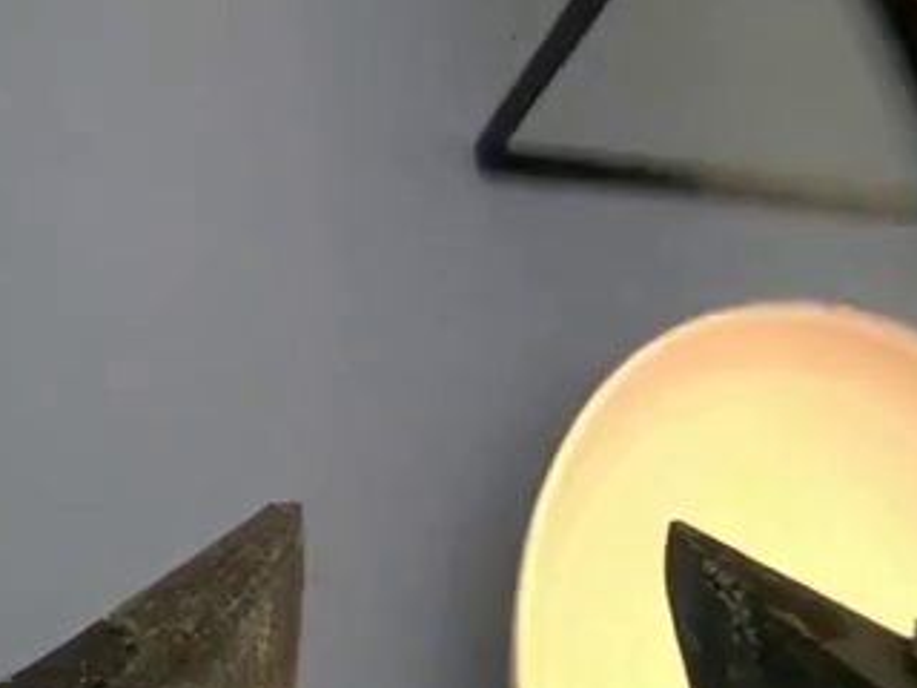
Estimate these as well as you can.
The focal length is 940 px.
Question: What forward distance along the gripper's pointing direction separates the fingertips from the orange plate located at <795, 428>? No need to be exact. Say it as you would aloud.
Answer: One hundred twenty-seven millimetres

Question: From the wrist camera, does the orange plate located at <795, 428> show up left or right of the gripper?
Answer: Right

